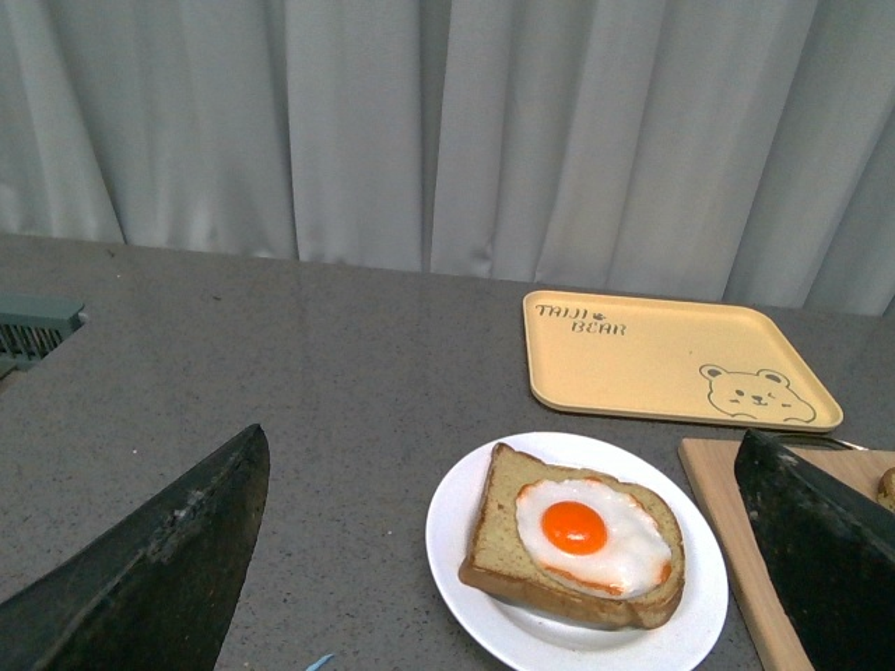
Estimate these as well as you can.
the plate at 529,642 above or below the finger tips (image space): below
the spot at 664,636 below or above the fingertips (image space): below
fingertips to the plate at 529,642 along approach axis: 116 mm
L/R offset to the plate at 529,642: 39 mm to the right
